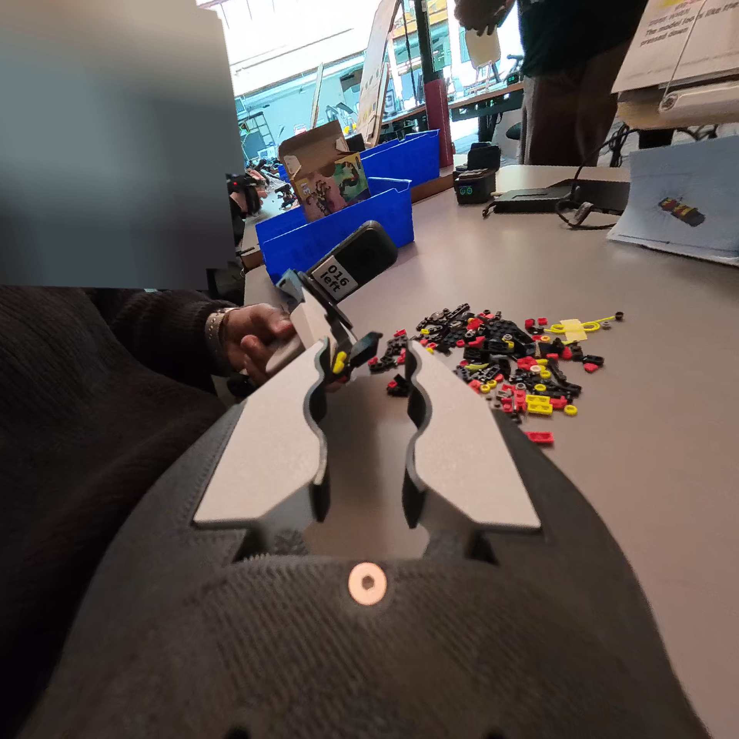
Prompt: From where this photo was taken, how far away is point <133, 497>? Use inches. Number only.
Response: 7.7

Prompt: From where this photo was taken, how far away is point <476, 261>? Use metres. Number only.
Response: 0.470

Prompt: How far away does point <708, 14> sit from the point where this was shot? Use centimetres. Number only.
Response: 25.8

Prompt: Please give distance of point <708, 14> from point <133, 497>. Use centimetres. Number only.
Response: 57.5

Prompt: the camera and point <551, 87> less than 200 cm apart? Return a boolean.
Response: true

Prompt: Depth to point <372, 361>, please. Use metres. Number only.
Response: 0.345

